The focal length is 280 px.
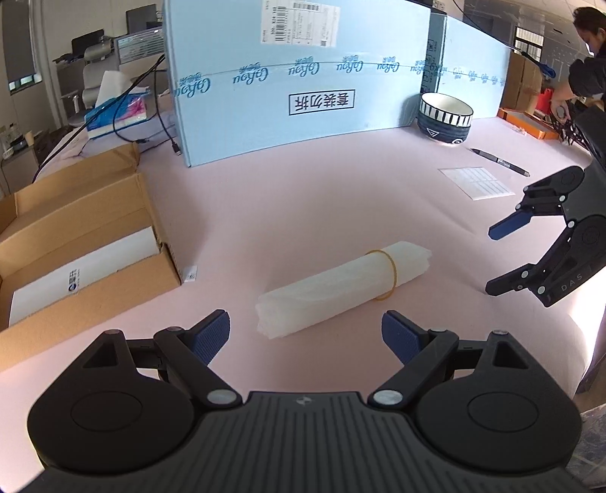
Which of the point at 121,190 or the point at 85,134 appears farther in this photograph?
the point at 85,134

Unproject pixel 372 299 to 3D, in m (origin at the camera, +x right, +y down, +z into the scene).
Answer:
(0.057, 0.045, 0.232)

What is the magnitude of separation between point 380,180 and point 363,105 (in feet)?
0.646

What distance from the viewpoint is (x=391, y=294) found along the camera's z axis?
235 millimetres

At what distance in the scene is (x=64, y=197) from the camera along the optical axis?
0.327 meters

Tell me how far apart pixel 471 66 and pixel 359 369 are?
2.518ft

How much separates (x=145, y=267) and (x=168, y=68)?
0.285 metres

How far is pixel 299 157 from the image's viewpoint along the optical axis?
423 mm

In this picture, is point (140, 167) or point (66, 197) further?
point (140, 167)

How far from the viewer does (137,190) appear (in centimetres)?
30.8

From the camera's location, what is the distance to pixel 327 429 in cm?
4.6

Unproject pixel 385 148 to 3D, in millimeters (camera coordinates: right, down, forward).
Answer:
(141, -169, 457)

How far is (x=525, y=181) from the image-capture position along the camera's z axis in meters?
0.416

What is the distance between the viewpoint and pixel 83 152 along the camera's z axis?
47.7cm

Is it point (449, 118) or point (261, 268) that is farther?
point (449, 118)

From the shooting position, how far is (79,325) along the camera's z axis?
0.184 metres

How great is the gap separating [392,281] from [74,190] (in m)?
0.481
